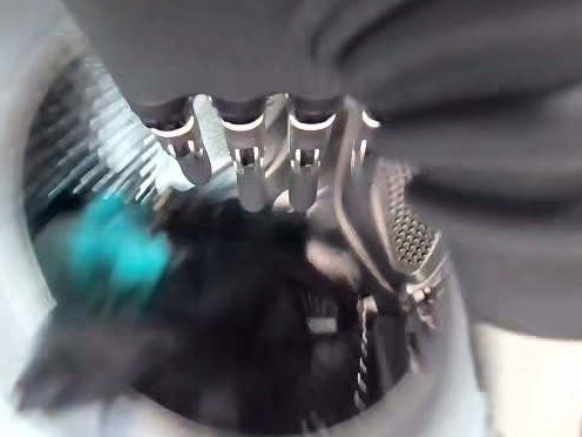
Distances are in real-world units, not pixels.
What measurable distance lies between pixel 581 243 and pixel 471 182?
0.063ft

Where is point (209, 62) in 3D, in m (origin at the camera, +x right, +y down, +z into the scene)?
(-0.018, -0.033, 0.084)

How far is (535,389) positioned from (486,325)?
0.050 ft

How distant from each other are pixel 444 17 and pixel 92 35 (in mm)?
67

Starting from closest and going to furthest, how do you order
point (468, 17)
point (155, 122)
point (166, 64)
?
point (468, 17) < point (166, 64) < point (155, 122)

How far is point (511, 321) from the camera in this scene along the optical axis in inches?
2.83

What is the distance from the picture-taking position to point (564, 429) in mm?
80

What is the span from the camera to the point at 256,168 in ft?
0.513

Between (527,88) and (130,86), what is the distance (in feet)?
0.266

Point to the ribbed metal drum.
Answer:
[92, 125]

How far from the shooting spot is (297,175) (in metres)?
0.152

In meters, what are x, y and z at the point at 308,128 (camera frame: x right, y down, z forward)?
(0.005, -0.028, 0.122)

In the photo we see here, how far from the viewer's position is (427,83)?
0.218 feet

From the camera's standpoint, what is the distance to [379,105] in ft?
0.244

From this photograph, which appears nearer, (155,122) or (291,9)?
(291,9)

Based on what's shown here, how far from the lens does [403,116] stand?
0.072 metres

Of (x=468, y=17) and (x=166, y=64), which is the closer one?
(x=468, y=17)

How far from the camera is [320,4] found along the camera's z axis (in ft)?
0.218
